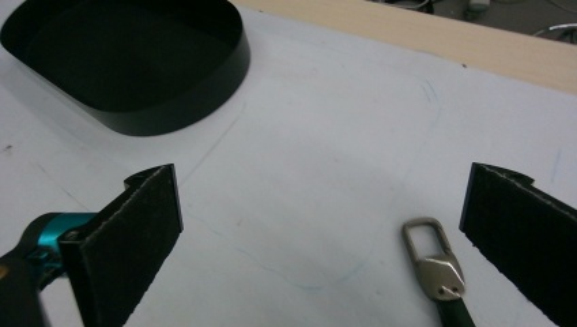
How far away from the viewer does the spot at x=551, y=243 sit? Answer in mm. approx. 63 mm
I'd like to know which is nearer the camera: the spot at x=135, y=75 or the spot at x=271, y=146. the spot at x=271, y=146
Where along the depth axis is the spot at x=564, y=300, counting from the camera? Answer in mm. approx. 62 mm
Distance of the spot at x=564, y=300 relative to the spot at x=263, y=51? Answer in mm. approx. 259 mm
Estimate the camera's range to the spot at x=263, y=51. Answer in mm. approx. 270 mm
